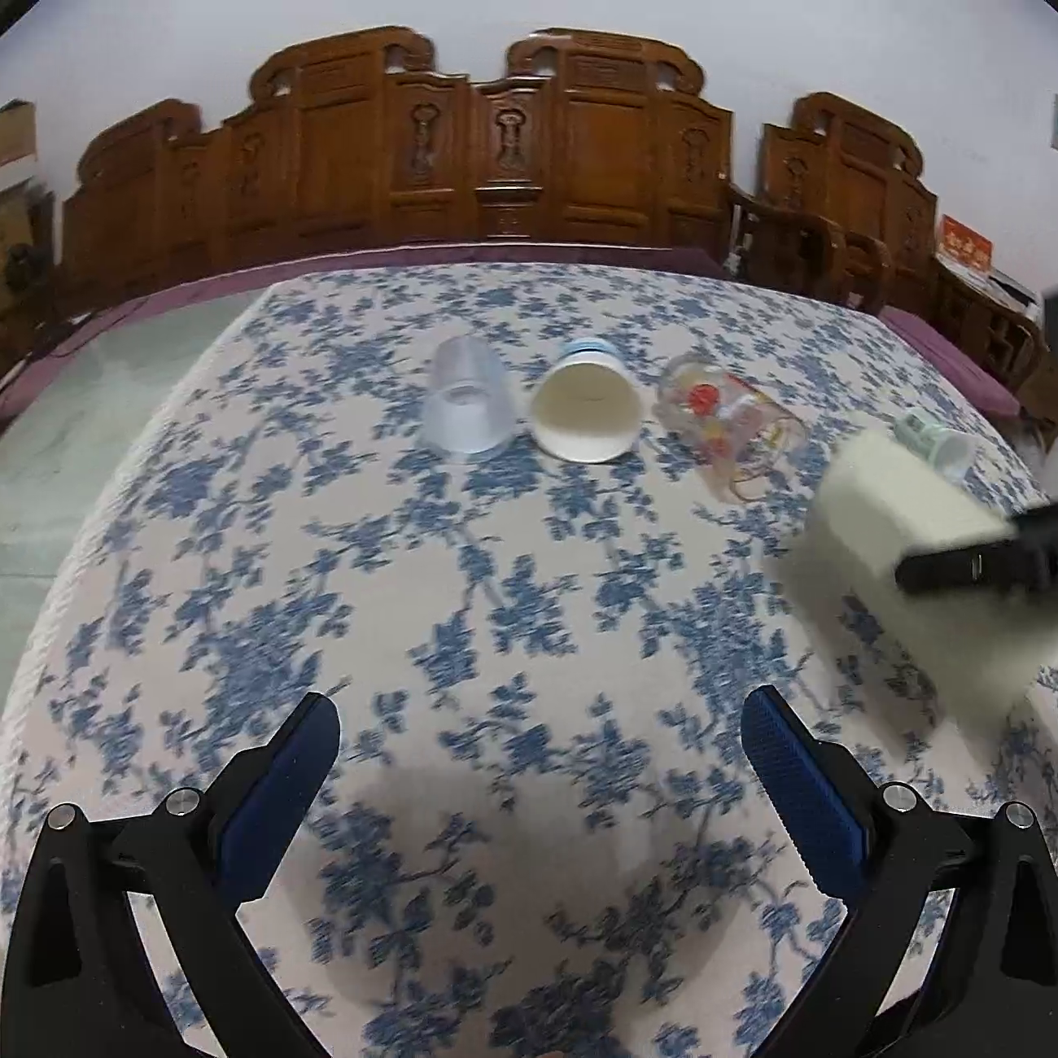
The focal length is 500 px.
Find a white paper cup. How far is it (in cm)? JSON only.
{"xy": [585, 408], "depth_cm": 29.9}
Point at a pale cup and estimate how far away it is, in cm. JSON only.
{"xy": [902, 509], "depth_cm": 16.7}
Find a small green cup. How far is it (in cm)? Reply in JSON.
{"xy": [937, 444], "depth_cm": 31.0}
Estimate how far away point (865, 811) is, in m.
0.064
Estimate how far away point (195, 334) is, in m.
0.477
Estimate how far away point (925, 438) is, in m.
0.325
